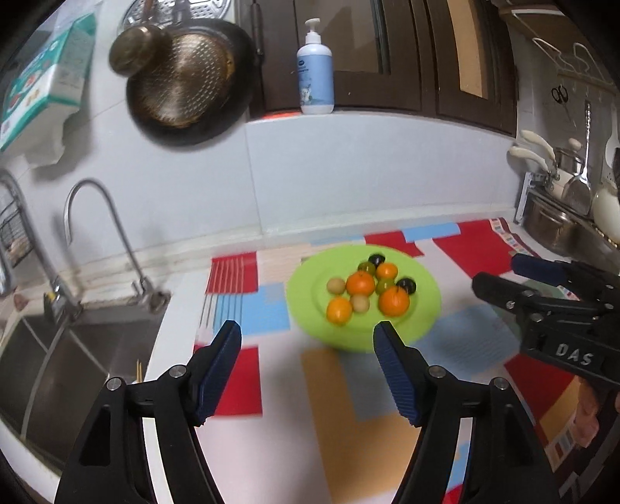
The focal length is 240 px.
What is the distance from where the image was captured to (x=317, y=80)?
30.2cm

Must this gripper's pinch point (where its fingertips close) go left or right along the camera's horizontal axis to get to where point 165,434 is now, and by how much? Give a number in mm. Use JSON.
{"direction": "left", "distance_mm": 38}

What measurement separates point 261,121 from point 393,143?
235 millimetres

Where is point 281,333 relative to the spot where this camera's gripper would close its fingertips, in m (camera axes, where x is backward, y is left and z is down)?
(-0.163, 0.033, 0.055)

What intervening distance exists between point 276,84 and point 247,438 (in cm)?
52.2

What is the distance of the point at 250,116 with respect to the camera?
362mm

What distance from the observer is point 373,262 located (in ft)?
1.192

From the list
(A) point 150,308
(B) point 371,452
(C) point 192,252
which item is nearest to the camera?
(B) point 371,452

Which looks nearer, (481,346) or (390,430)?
(390,430)

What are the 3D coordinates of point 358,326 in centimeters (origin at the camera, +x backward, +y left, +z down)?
(-28.7, -6.4, 7.9)

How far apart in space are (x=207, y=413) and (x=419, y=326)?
0.263m

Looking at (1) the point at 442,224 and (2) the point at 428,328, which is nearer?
(2) the point at 428,328

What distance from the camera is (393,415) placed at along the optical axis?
0.623 feet

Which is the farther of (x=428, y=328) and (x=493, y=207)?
(x=493, y=207)

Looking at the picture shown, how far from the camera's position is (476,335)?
0.817ft

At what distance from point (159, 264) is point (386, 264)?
42.2 centimetres

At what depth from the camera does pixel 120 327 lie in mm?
329

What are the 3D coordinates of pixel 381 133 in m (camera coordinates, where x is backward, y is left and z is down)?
(-0.361, -0.130, -0.228)

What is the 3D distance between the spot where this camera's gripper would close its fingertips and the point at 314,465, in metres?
0.148

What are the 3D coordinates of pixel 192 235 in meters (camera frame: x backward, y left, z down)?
(-0.412, 0.218, -0.053)

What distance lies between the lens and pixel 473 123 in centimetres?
41.5

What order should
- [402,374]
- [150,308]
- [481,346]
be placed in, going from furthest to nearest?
[150,308]
[481,346]
[402,374]

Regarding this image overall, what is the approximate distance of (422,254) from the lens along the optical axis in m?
0.412

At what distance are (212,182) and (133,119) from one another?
0.612ft

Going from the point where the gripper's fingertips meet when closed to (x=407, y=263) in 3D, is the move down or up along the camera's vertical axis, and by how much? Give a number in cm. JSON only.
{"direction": "up", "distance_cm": 3.5}

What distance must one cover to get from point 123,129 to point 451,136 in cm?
62.2

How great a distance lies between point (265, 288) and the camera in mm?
370
